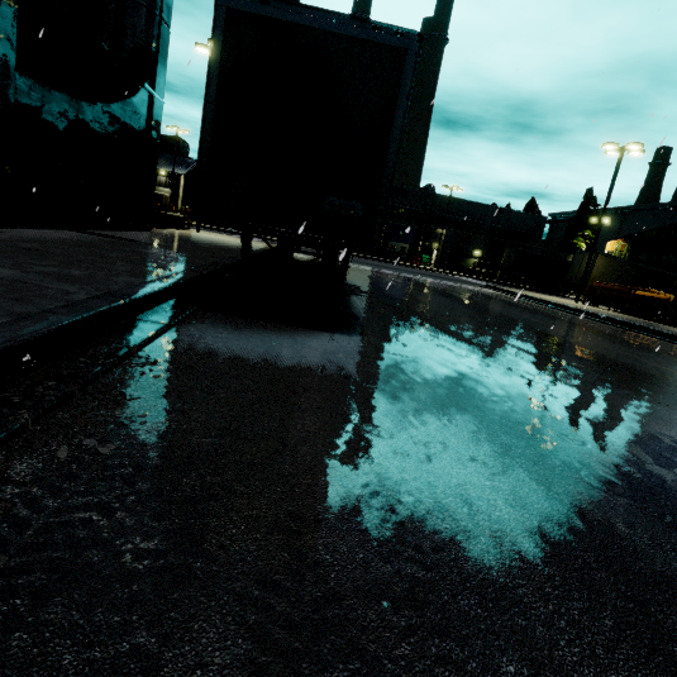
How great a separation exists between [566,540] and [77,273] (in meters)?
5.75

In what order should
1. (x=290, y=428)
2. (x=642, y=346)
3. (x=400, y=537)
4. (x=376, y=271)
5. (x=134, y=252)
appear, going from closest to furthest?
(x=400, y=537) < (x=290, y=428) < (x=134, y=252) < (x=642, y=346) < (x=376, y=271)

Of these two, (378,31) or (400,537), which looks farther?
(378,31)

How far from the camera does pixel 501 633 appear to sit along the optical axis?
5.07 feet

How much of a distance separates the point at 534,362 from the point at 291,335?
397cm

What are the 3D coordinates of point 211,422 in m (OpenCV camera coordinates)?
(-0.83, 0.54, 2.66)

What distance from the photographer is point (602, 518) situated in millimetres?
2436

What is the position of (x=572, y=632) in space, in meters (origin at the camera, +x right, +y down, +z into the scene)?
(0.90, 1.13, 1.61)

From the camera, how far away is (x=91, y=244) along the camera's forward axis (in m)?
8.36

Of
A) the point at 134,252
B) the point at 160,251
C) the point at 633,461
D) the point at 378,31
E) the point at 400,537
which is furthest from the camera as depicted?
the point at 160,251

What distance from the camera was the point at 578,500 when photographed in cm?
258

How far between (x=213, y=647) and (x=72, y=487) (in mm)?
1014

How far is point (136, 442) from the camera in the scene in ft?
7.47

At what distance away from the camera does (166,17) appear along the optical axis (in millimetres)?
13955

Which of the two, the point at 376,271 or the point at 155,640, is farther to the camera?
the point at 376,271

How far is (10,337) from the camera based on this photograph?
8.63 feet

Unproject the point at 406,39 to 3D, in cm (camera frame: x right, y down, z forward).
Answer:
(87, -382, 501)

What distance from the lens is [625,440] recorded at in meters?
3.78

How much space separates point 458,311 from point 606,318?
10.7m

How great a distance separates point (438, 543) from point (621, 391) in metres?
5.09

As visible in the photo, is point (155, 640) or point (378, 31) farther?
point (378, 31)

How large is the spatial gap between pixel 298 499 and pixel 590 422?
3.42 metres

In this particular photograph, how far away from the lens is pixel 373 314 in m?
8.15
